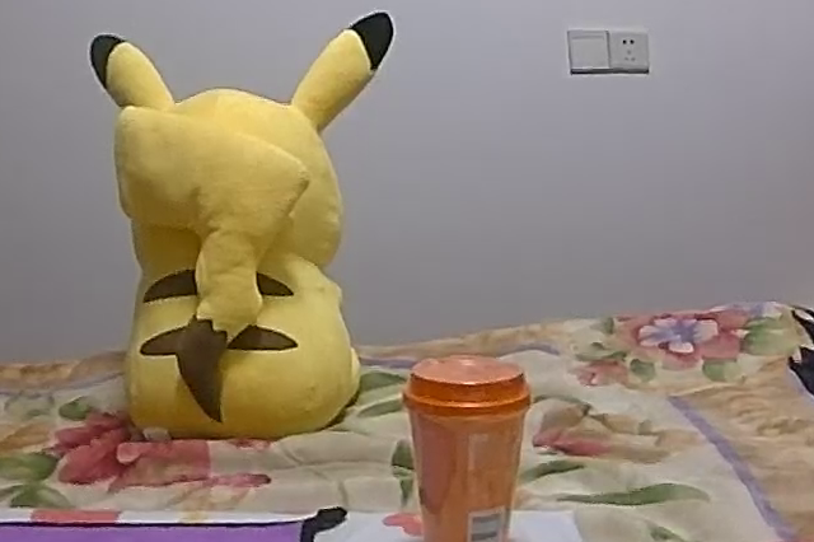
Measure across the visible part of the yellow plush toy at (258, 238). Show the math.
Actual span: about 35.3 cm
Edge pixels: (246, 93), (275, 436)
Span in pixels = sqrt((275 - 246)^2 + (436 - 93)^2) = 344 px
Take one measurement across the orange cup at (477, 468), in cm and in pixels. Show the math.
Actual span: about 6.5 cm
Edge pixels: (416, 468), (518, 468)
Span in pixels = 518 - 416 = 102 px
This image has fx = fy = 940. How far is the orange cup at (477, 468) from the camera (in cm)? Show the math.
Distance = focal length * actual span / span in pixels = 940 * 6.5 / 102 = 59.9 cm
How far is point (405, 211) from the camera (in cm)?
189.3
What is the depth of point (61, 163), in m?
1.921
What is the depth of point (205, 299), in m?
0.891
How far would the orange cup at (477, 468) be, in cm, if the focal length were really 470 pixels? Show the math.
Distance = focal length * actual span / span in pixels = 470 * 6.5 / 102 = 30.0 cm
